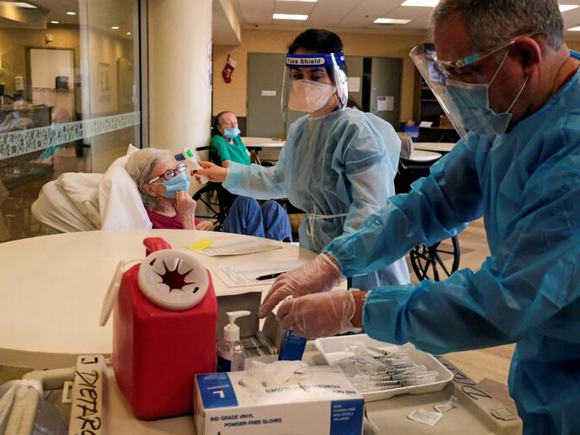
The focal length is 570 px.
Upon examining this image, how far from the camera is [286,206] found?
14.3ft

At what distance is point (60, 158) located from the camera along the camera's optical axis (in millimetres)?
3061

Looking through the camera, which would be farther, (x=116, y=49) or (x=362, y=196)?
(x=116, y=49)

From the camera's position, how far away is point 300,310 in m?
0.97

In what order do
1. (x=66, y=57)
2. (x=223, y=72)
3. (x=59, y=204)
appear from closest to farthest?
(x=59, y=204) → (x=66, y=57) → (x=223, y=72)

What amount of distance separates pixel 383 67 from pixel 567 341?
1081 centimetres

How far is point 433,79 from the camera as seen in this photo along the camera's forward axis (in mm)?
1096

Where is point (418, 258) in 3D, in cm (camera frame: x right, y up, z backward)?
(99, -31, -436)

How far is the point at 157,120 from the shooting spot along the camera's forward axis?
473cm

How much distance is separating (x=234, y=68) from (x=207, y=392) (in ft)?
35.0

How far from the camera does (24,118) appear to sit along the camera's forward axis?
2.59m

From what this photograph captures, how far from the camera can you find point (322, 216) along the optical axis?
6.25ft

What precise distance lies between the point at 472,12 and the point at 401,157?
3560 millimetres

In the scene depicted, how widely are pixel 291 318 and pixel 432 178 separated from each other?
20.3 inches

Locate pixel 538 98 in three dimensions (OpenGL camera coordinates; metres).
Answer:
(0.41, 0.20, -0.93)

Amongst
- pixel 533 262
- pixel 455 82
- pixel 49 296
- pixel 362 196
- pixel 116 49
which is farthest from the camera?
pixel 116 49

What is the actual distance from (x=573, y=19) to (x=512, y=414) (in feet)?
31.3

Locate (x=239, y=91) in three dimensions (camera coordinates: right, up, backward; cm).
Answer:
(-98, 244, -1102)

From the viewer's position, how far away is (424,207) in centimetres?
128

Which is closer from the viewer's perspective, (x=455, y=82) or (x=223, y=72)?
(x=455, y=82)

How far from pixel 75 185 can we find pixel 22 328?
1256 millimetres

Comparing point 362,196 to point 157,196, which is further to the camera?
point 157,196

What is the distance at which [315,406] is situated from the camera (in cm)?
76
